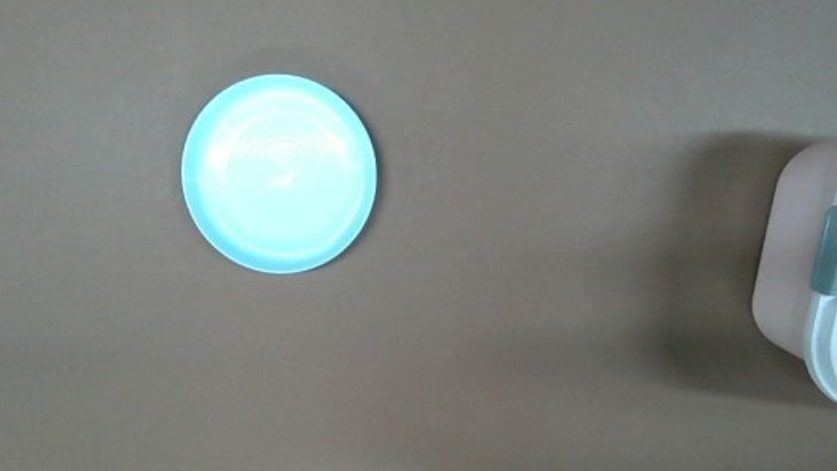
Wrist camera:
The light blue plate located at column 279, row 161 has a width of 0.184 meters.
